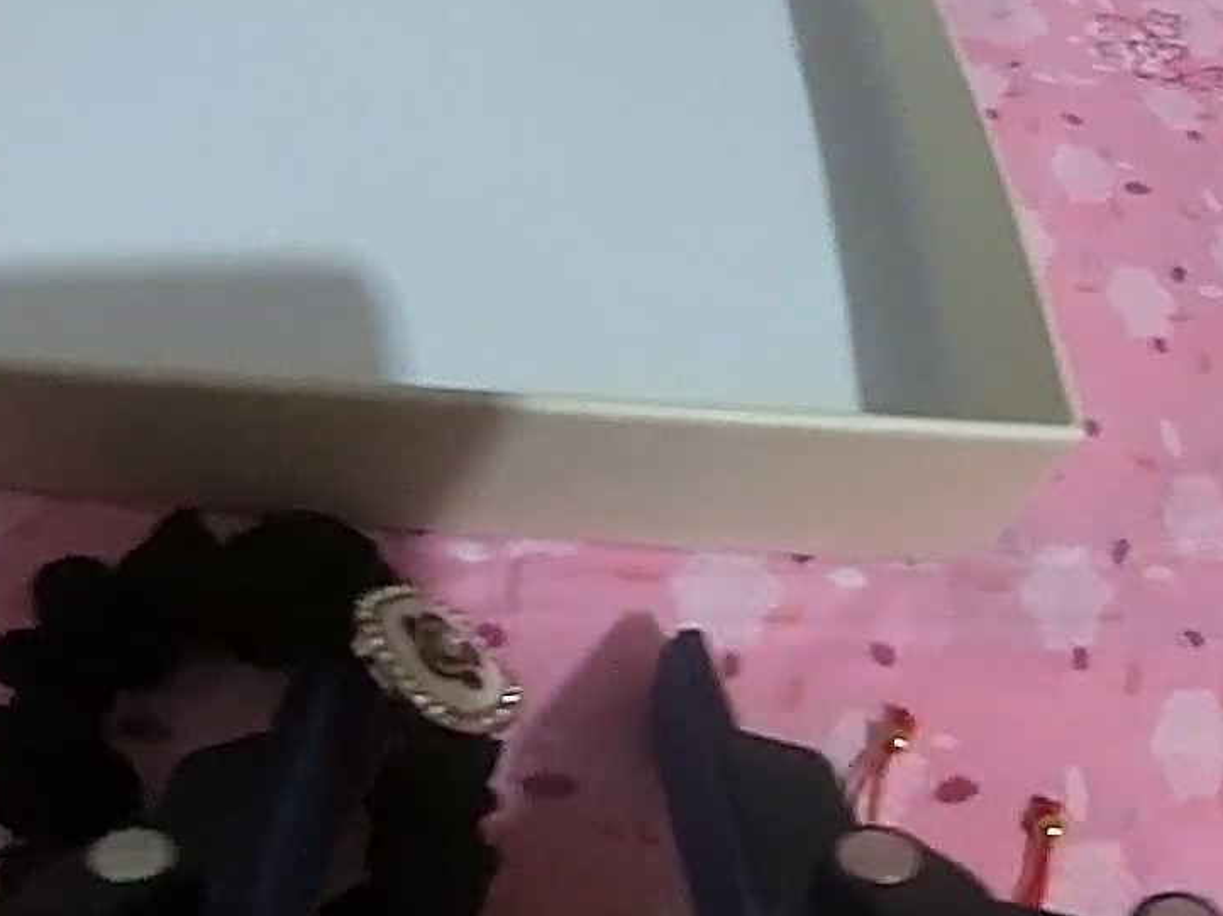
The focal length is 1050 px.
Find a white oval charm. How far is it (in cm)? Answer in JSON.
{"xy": [439, 659], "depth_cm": 11.2}
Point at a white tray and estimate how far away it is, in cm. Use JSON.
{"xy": [329, 447], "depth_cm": 12.0}
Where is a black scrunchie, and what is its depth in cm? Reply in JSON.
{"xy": [92, 735], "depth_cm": 10.9}
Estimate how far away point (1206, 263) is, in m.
0.17
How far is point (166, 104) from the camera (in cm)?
18.6
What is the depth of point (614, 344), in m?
0.16
